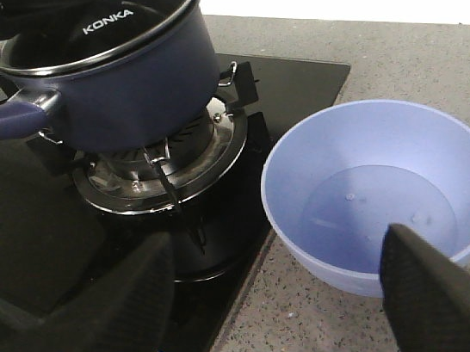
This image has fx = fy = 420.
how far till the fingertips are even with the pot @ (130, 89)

Looks like 19.0 centimetres.

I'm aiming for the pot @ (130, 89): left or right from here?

Easy: left.

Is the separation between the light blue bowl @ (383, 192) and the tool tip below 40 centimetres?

Yep.

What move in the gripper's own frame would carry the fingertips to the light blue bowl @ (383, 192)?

You'd move 8.5 centimetres right, 8.2 centimetres down and 20.0 centimetres forward.

